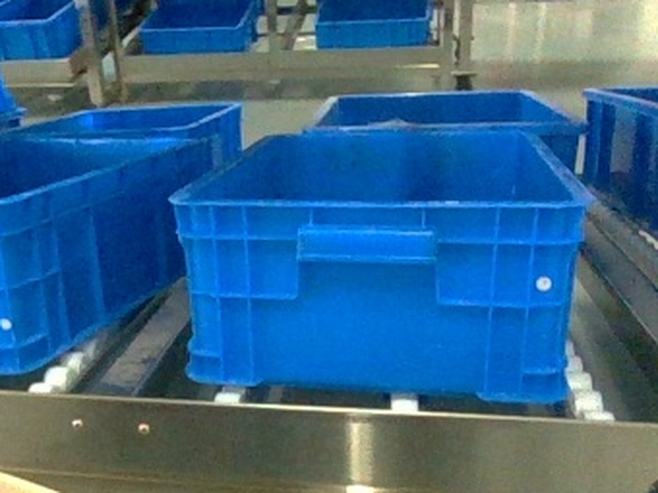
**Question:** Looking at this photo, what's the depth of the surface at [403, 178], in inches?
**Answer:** 39.6 inches.

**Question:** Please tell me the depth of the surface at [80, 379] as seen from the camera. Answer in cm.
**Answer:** Close to 72.8 centimetres.

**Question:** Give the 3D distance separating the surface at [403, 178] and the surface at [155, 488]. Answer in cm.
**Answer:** It comes to 53.7 centimetres.

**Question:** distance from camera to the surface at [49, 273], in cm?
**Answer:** Around 69.0 centimetres.

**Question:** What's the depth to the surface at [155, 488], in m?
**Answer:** 0.614 metres from the camera.

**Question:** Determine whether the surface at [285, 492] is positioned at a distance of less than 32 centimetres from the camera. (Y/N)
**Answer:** N

